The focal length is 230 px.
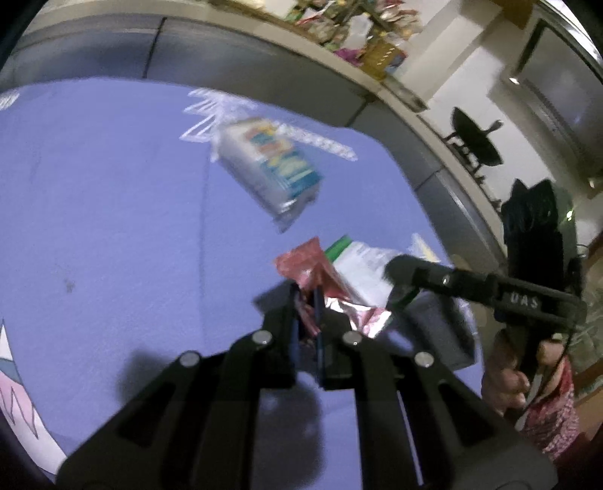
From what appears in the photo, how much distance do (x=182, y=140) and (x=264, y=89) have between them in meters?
0.463

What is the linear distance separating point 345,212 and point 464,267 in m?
0.509

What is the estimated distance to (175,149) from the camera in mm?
184

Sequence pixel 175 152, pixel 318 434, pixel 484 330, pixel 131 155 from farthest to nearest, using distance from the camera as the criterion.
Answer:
pixel 484 330
pixel 175 152
pixel 131 155
pixel 318 434

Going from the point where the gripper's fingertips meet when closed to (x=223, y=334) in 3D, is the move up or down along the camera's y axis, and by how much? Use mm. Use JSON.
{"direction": "down", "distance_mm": 25}

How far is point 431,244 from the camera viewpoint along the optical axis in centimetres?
37.5

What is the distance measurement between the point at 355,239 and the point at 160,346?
0.215 meters

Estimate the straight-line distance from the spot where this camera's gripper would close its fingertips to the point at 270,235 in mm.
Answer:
80

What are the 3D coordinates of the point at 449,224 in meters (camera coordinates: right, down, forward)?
(0.465, -0.045, 0.650)

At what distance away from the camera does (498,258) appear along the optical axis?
540 mm

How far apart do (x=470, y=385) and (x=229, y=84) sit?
31.39 inches

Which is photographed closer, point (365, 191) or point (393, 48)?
point (365, 191)

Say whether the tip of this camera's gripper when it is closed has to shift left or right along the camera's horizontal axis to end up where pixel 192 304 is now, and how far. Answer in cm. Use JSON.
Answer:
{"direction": "left", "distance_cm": 7.1}

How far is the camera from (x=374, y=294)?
145 mm

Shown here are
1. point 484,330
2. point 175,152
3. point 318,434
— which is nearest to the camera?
point 318,434

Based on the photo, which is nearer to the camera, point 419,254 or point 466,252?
point 419,254

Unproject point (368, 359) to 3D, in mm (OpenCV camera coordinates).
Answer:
(22, 41, 70)

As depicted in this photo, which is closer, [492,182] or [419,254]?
[419,254]

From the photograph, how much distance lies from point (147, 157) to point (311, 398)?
23.7 cm

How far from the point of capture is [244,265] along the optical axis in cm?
16.6

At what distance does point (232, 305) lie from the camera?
0.476ft

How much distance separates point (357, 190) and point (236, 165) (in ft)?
0.609

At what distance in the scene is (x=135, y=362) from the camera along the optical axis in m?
0.090

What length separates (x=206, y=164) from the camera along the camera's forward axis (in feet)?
0.642

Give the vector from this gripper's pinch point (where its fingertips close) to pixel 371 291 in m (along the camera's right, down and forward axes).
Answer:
(0.043, 0.000, 0.015)

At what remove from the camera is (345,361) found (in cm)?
7.5

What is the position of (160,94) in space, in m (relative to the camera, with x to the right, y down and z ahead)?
(-0.189, -0.189, 0.216)
